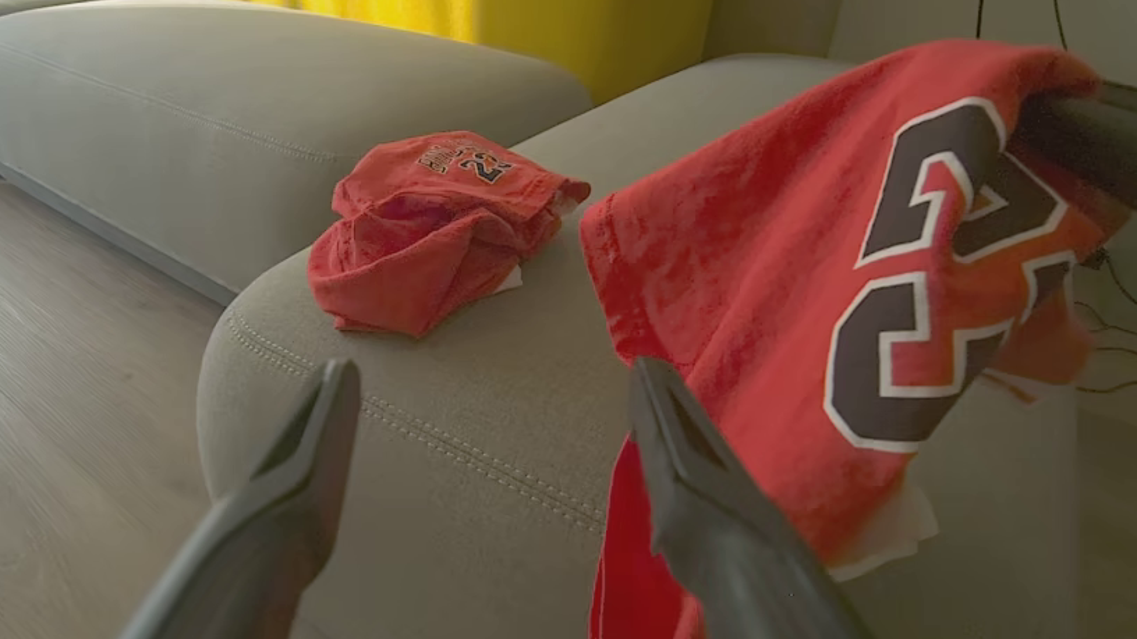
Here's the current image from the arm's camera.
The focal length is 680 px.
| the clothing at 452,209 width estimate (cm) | 16.6 |
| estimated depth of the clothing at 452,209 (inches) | 16.5 |
